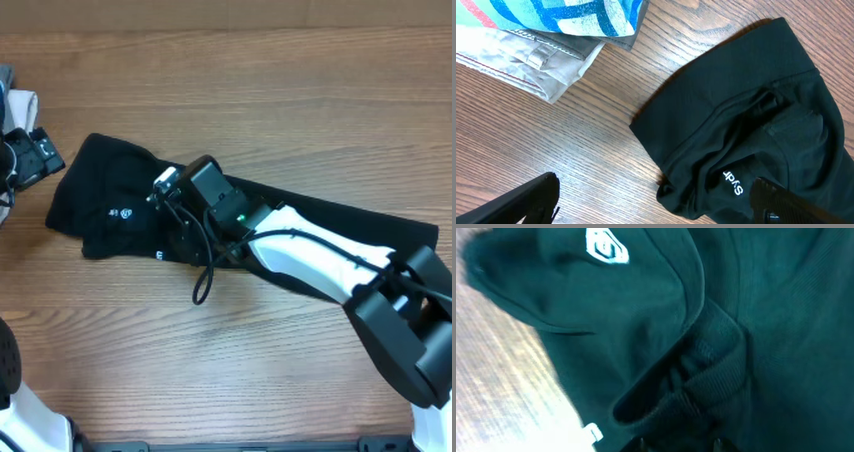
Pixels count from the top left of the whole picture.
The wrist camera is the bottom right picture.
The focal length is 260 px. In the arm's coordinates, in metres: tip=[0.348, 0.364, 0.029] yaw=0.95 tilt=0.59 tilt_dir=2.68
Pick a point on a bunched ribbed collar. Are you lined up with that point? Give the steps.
Bunched ribbed collar: pixel (701, 374)
Going straight down, the gripper lands at: (682, 443)
Offset right in the image ~ 0.007 m
Offset up in the image ~ 0.030 m
Image right, in the arm's axes = (cos(yaw), sin(yaw)) = (cos(0.95), sin(0.95)) = (0.582, 0.813)
Image up, in the arm's axes = (-sin(yaw), cos(yaw)) = (-0.813, 0.582)
Move = offset right * image right + offset up * image up = 0.007 * (0.582, 0.813) + 0.030 * (-0.813, 0.582) = (-0.020, 0.023) m
Goal = tip + move = (0.348, 0.364) + (-0.020, 0.023) = (0.328, 0.387) m
Distance to move = sqrt((-0.020)**2 + 0.023**2) = 0.030 m
Lined up (within 0.02 m)? 0.030 >= 0.02, so no
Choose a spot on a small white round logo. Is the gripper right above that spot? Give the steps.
Small white round logo: pixel (605, 248)
Going straight down, the gripper lands at: (682, 443)
Offset right in the image ~ -0.036 m
Offset up in the image ~ 0.088 m
Image right, in the arm's axes = (cos(yaw), sin(yaw)) = (cos(0.95), sin(0.95)) = (0.582, 0.813)
Image up, in the arm's axes = (-sin(yaw), cos(yaw)) = (-0.813, 0.582)
Move = offset right * image right + offset up * image up = -0.036 * (0.582, 0.813) + 0.088 * (-0.813, 0.582) = (-0.092, 0.022) m
Goal = tip + move = (0.348, 0.364) + (-0.092, 0.022) = (0.256, 0.386) m
Distance to move = sqrt((-0.092)**2 + 0.022**2) = 0.095 m
Lined up (within 0.02 m)? 0.095 >= 0.02, so no
